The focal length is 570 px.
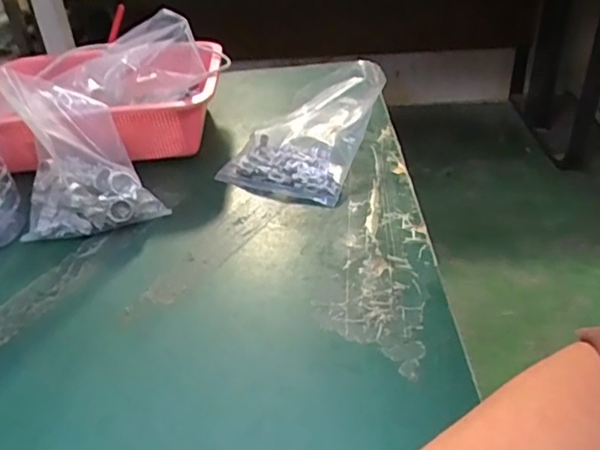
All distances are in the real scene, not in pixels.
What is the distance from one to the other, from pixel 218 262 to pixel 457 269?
1.221 meters

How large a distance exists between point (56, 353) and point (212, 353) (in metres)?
0.121

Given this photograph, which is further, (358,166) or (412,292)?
(358,166)

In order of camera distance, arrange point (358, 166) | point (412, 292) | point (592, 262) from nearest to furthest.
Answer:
point (412, 292)
point (358, 166)
point (592, 262)

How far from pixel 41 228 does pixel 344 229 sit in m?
0.291

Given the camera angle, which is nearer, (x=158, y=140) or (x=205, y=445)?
(x=205, y=445)

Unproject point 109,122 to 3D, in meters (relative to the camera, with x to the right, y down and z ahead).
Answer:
(-0.193, -0.104, 0.572)

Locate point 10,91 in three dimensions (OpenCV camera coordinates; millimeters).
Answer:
(-255, -117, 498)

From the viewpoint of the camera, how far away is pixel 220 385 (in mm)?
382

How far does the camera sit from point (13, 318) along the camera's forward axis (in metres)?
0.459

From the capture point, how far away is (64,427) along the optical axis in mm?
371

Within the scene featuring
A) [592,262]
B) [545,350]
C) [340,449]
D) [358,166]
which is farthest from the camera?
[592,262]

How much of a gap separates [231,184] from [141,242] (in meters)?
0.118

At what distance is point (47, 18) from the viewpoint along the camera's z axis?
27.88 inches

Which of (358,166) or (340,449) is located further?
(358,166)

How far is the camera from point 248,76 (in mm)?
819

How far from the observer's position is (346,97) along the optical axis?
0.654 m

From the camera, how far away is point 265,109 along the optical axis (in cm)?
77.7

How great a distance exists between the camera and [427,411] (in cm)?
35.2

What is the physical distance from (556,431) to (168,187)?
45.4 centimetres

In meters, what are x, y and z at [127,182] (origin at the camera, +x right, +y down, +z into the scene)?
(-0.165, -0.041, 0.543)

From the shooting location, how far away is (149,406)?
37.6cm

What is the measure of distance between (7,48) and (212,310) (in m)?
1.633
